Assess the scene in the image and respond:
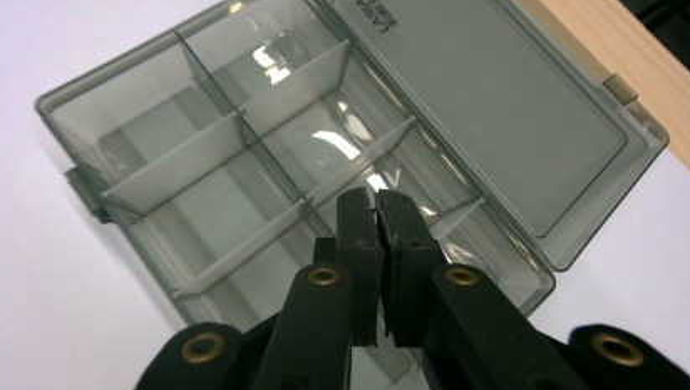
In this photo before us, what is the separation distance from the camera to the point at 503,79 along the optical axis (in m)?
0.22

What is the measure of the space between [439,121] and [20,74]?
224 millimetres

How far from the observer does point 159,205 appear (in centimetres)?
17.9

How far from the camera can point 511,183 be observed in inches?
7.96

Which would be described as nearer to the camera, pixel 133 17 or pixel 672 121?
pixel 133 17

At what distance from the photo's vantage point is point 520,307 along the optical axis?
161mm

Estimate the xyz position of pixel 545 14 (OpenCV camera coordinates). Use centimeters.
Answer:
(12.9, -11.7, 23.6)

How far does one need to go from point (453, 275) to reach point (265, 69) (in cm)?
17.5

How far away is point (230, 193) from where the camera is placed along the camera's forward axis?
0.613 ft

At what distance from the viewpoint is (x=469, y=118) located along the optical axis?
210 millimetres

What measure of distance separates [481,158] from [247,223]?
132 mm

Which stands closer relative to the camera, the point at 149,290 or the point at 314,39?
the point at 149,290

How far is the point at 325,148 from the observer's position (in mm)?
201

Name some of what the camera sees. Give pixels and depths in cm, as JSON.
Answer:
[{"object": "box", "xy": [195, 154], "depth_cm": 16.0}]

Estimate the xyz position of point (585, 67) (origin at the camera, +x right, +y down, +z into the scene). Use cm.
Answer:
(15.2, -8.1, 23.1)

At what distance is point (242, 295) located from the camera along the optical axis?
0.576 ft

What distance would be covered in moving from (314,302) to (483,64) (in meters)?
0.21

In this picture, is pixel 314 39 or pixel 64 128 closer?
pixel 64 128
